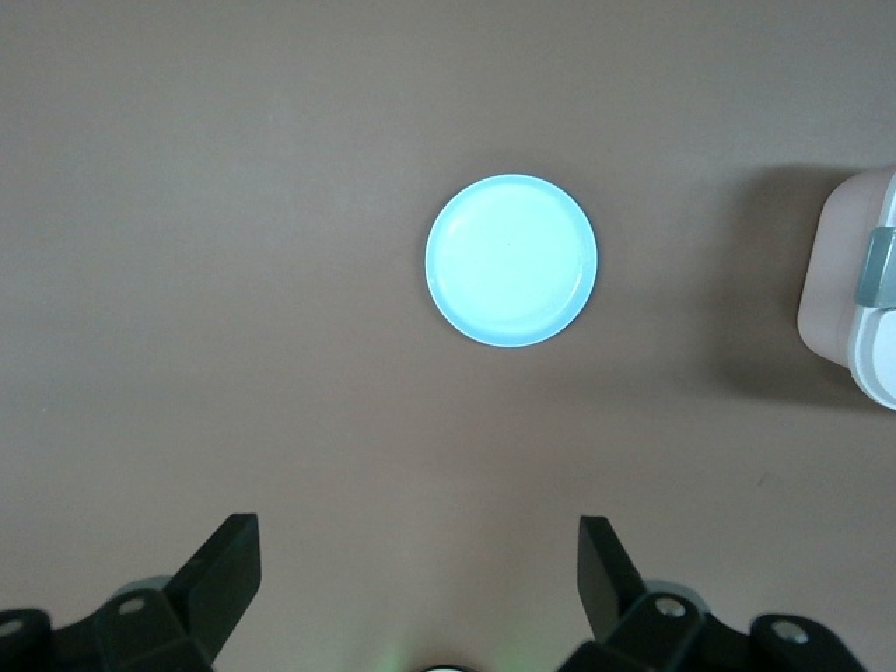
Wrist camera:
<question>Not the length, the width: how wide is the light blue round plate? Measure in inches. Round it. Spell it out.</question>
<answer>Seven inches</answer>
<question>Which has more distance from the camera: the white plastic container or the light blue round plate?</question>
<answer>The light blue round plate</answer>
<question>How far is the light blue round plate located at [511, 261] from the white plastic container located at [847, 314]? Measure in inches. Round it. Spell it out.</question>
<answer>Thirteen inches</answer>
